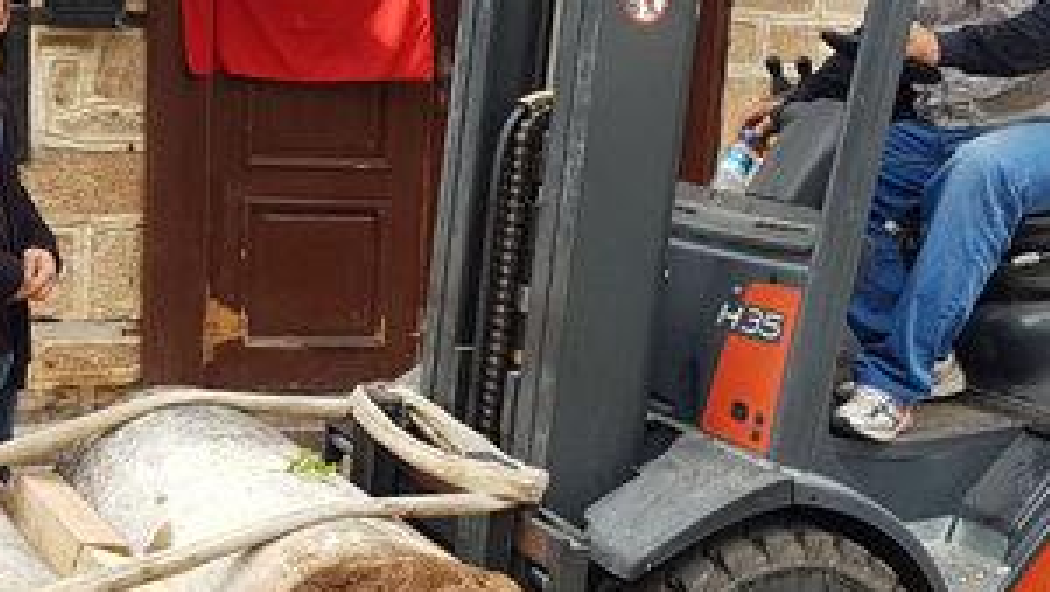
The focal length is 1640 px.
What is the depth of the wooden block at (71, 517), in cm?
342.9
